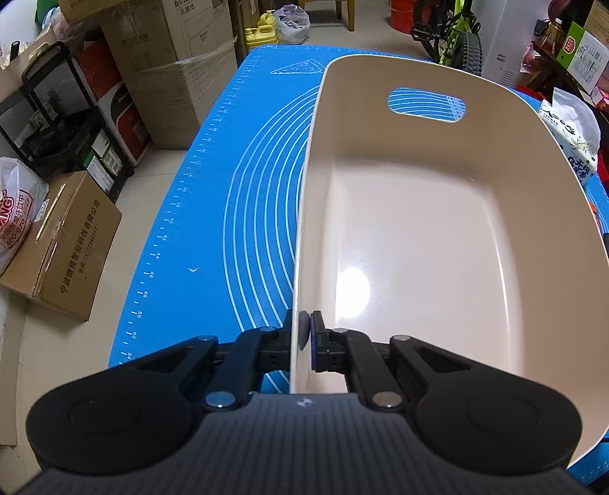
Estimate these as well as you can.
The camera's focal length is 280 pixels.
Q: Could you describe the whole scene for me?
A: A black two-fingered gripper is at the edge of a large, empty beige plastic bin that rests on a blue mat printed with white lines. Around it is a cluttered room with cardboard boxes, a black rack and plastic bags on a pale tiled floor. Part of a bicycle can be seen in the background.
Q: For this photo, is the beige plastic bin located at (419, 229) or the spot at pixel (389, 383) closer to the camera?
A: the spot at pixel (389, 383)
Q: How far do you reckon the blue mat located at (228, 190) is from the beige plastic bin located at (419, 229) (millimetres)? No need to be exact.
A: 190mm
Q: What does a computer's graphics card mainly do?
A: Renders images for the display
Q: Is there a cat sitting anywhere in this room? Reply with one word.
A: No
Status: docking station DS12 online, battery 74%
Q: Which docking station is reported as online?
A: The docking station reported as online is DS12.
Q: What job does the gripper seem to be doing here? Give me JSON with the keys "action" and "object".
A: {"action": "gripping the side wall", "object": "plastic container"}
